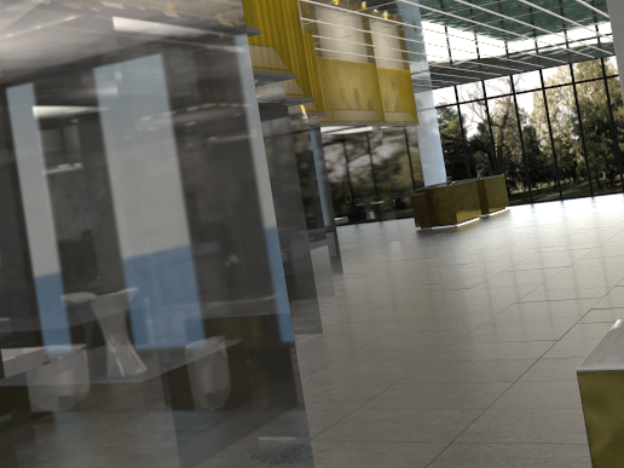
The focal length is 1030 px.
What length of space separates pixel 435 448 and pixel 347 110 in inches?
960

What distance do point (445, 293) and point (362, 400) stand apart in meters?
8.85

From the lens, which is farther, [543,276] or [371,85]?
[371,85]

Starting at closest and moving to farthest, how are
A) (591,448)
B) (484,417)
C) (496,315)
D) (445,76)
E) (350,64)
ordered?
(591,448), (484,417), (496,315), (350,64), (445,76)

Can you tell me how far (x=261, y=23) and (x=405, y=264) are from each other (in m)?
12.5

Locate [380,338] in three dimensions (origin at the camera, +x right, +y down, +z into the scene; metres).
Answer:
(0.85, 1.43, 15.17)

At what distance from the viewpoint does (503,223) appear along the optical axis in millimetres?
38813

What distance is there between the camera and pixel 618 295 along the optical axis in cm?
1691

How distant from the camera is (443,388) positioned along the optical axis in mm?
11281

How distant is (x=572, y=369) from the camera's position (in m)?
11.7

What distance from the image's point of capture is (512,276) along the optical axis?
21241 mm

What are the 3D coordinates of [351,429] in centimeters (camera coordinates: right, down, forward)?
(29, 175, 980)

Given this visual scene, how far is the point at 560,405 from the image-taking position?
33.1 feet

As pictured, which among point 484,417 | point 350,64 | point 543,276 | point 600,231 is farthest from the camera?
point 350,64

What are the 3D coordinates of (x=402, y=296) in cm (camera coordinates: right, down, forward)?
(149, 112, 1987)

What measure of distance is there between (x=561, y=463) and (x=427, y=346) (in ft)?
19.0

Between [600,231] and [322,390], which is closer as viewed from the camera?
[322,390]

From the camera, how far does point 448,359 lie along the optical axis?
12916mm

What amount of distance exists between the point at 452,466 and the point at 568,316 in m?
7.38

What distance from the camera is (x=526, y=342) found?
13573 mm

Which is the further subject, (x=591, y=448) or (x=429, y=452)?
(x=429, y=452)

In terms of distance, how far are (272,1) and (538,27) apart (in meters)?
19.3

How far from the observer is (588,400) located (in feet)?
18.5
